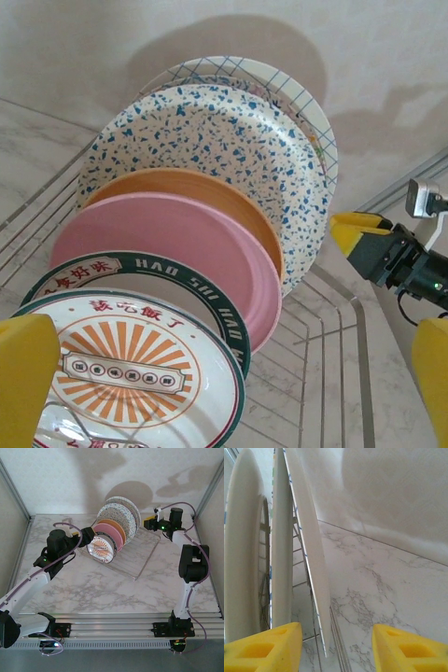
Where's the emblem plate at (120,368) relative to you, gripper frame, all three ways? Measure in cm. 8.3 centimeters to the left, 15.0 centimeters down, 10.7 centimeters forward.
